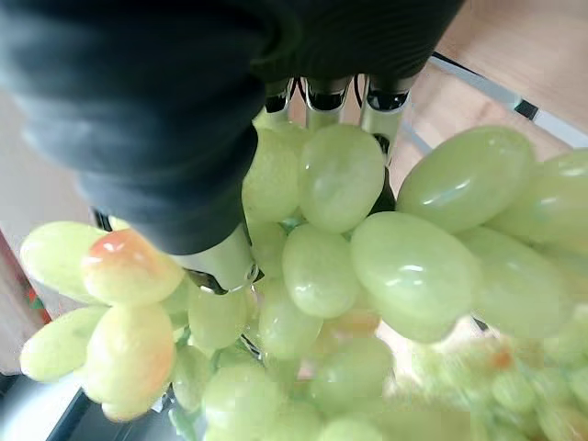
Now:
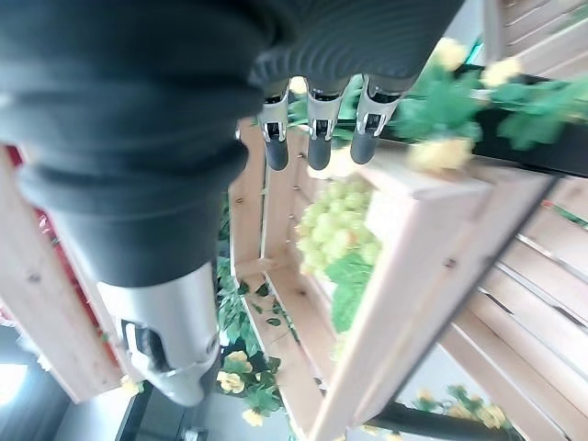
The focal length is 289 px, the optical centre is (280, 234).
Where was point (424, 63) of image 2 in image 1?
on the gripper
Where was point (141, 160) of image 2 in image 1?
on the gripper
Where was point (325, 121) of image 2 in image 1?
moved
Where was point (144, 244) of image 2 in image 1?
on the gripper
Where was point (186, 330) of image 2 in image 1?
moved
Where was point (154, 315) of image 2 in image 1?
moved
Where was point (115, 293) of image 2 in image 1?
on the gripper
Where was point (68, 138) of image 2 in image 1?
moved
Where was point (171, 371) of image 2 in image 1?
moved
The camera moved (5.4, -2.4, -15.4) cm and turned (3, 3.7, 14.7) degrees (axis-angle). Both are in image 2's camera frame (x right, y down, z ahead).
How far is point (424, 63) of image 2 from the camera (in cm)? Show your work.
In image 1: it moves with the camera, so can't triangulate
Depth ≈ 7.4 cm
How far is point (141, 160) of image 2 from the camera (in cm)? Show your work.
In image 1: it moves with the camera, so can't triangulate
Depth ≈ 5.0 cm
